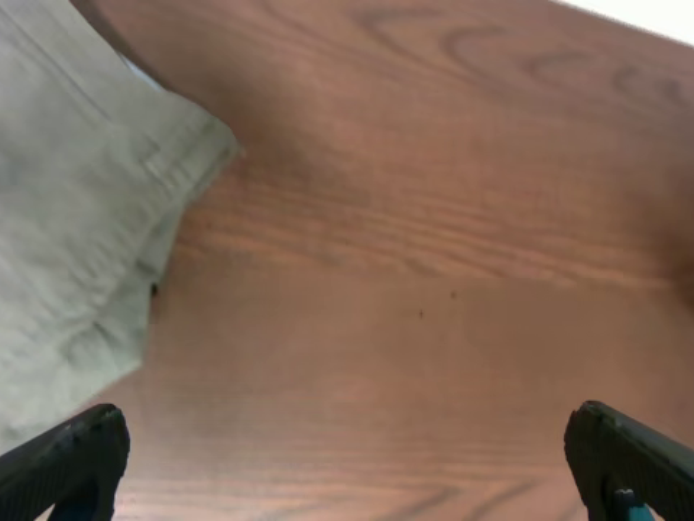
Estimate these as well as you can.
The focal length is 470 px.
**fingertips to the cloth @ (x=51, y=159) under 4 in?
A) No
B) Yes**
A) No

